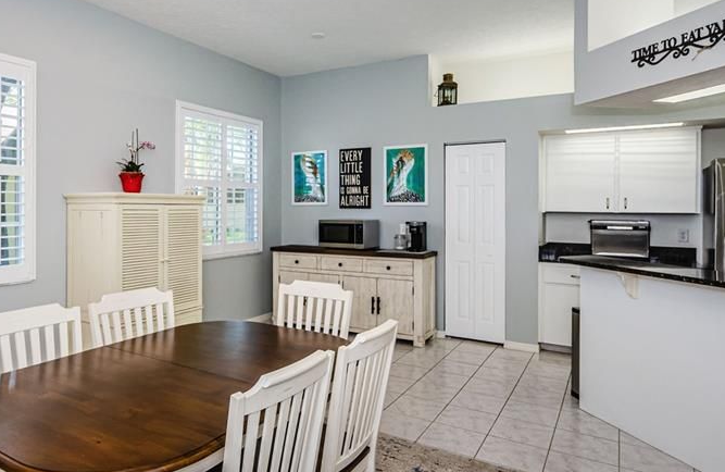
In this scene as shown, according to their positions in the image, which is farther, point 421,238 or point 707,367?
point 421,238

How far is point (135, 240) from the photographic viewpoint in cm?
351

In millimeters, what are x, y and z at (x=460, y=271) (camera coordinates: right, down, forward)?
(994, 374, 5314)

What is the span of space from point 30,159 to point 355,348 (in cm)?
302

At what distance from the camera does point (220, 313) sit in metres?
5.11

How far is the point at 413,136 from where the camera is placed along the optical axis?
214 inches

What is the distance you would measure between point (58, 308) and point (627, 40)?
12.7 feet

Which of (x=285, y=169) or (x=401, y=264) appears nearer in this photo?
(x=401, y=264)

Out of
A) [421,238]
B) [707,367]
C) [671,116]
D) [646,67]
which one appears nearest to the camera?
[707,367]

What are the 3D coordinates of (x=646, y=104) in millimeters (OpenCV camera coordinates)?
(2170, -1016, 4132)

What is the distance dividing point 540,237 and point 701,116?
1565 millimetres

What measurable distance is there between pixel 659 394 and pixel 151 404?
2.85 meters

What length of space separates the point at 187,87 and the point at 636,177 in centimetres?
429

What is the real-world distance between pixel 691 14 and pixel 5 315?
4.02m

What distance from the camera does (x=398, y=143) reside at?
5.51 metres

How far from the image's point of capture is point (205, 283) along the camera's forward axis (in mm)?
4913

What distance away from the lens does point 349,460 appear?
1816 millimetres

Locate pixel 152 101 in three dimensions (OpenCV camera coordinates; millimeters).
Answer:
(-1911, -1217, 4250)

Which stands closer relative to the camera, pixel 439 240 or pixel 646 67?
pixel 646 67

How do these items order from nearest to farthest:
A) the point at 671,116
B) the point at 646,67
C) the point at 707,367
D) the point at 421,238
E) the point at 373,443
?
the point at 373,443
the point at 707,367
the point at 646,67
the point at 671,116
the point at 421,238

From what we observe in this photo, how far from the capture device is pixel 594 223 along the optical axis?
198 inches

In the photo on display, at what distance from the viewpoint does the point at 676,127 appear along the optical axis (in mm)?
4675

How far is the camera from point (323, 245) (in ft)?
18.2
